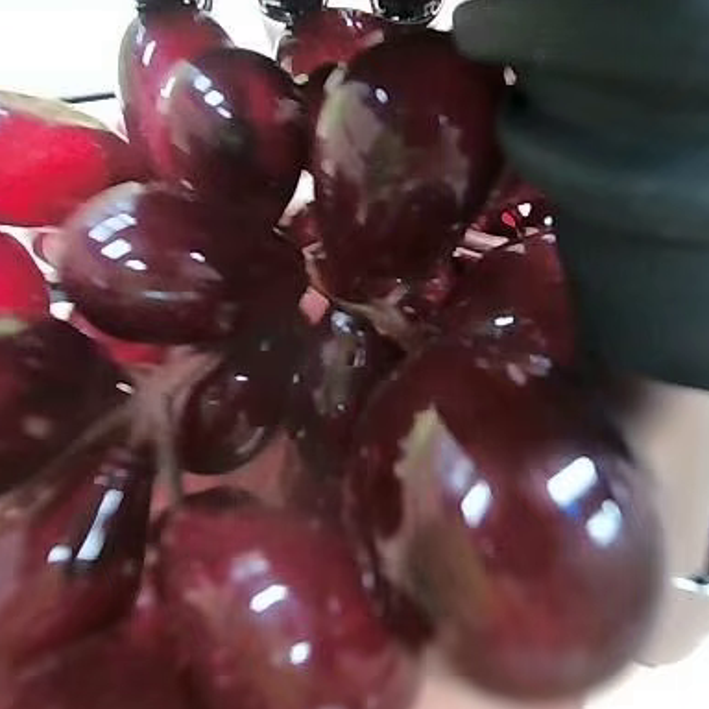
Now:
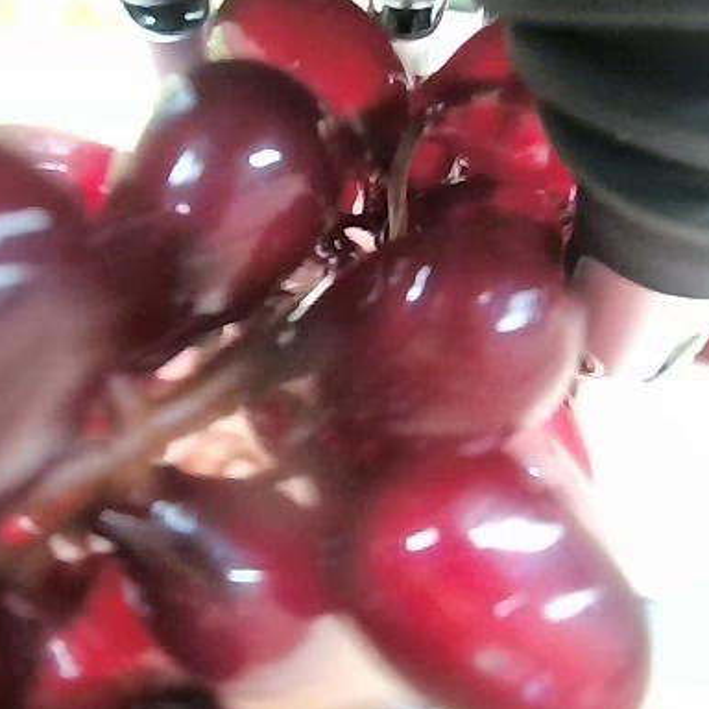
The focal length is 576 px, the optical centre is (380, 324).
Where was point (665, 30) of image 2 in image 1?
on the gripper
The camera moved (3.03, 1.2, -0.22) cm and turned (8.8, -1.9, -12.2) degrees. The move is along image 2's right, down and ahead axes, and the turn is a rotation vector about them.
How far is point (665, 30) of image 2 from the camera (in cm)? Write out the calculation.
Same point in image 1: it moves with the camera, so can't triangulate
Estimated depth ≈ 4.7 cm
